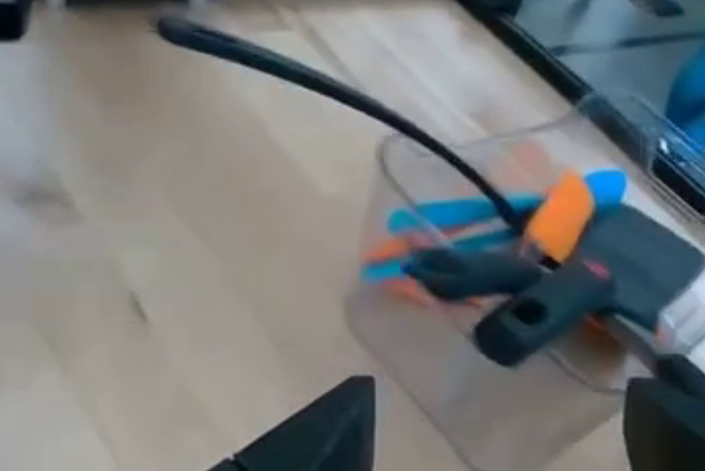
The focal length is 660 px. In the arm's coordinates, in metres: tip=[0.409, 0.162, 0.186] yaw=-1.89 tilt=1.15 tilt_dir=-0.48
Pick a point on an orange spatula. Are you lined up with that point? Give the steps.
Orange spatula: pixel (560, 213)
Where the gripper would land if lowered vertically: below the picture
Error right in the picture ≈ 0.115 m
Error up in the picture ≈ 0.259 m
Picture right, in the arm's axes = (cos(yaw), sin(yaw)) = (cos(-1.89), sin(-1.89)) = (-0.314, -0.949)
Picture up, in the arm's axes = (-sin(yaw), cos(yaw)) = (0.949, -0.314)
Move = error right · picture right + error up · picture up = 0.115 · (-0.314, -0.949) + 0.259 · (0.949, -0.314) = (0.210, -0.190) m
Target = tip + move = (0.409, 0.162) + (0.210, -0.190) = (0.619, -0.028) m
Distance to move = √(0.210² + (-0.190)²) = 0.283 m
Lined up (within 0.02 m)? 0.283 ≥ 0.02, so no
